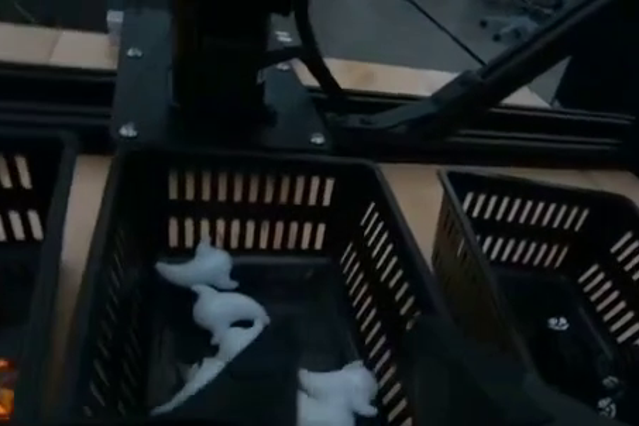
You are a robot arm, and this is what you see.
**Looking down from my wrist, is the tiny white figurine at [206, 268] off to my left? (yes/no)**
yes

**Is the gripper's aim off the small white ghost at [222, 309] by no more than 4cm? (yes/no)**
no

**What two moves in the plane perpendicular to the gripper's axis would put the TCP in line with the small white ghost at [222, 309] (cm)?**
5.5cm left; 2.7cm down.

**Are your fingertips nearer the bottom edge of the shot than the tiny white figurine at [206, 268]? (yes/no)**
Yes.

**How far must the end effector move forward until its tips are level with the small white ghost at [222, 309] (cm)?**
6.9cm.

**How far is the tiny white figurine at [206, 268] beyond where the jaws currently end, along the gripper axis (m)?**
About 0.087m.

